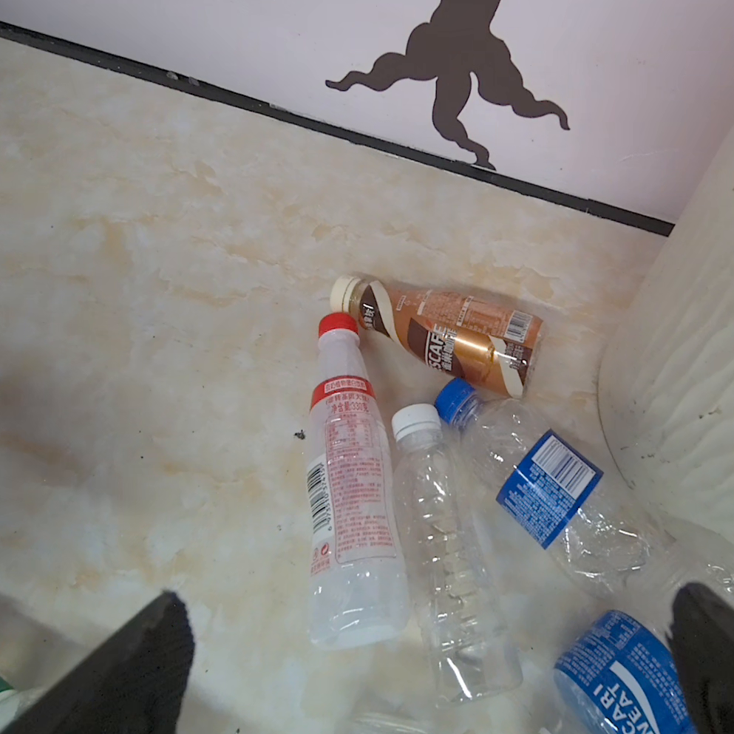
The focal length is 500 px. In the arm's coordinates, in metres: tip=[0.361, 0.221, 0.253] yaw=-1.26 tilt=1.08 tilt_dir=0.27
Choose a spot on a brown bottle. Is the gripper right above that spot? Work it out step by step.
Brown bottle: at (476, 338)
Where the gripper would land: (397, 673)
Gap right in the image ≈ 0.048 m
Gap up in the image ≈ 0.179 m
Image right, in the arm's axes = (cos(yaw), sin(yaw)) = (cos(-1.26), sin(-1.26)) = (0.306, -0.952)
Image up, in the arm's axes = (-sin(yaw), cos(yaw)) = (0.952, 0.306)
Move = gap right × image right + gap up × image up = 0.048 × (0.306, -0.952) + 0.179 × (0.952, 0.306) = (0.185, 0.009) m
Goal = tip + move = (0.361, 0.221) + (0.185, 0.009) = (0.546, 0.230) m
Distance to move = √(0.185² + 0.009²) = 0.185 m
Lined up (within 0.02 m)? 0.185 ≥ 0.02, so no
